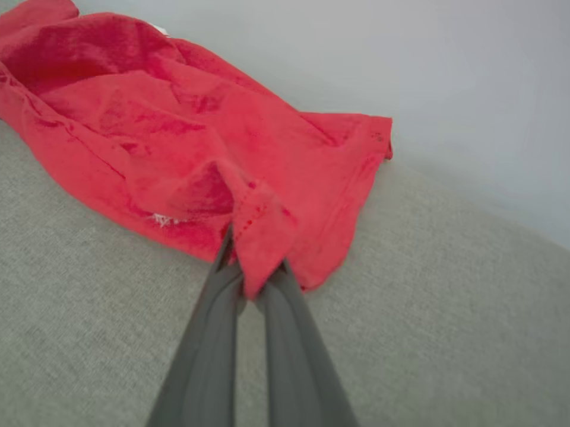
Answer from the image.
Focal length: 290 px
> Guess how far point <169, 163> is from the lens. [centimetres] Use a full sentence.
The distance between the lens and point <169, 163> is 19.0 cm.
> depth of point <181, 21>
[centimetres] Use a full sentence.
Point <181, 21> lies at roughly 42.0 cm from the camera.
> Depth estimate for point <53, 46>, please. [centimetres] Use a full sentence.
The range from the camera to point <53, 46> is 22.0 cm.
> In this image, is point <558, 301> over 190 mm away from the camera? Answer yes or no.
Yes
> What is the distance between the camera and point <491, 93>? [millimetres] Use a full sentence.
The z-distance from the camera to point <491, 93> is 339 mm.
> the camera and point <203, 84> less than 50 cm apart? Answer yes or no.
Yes
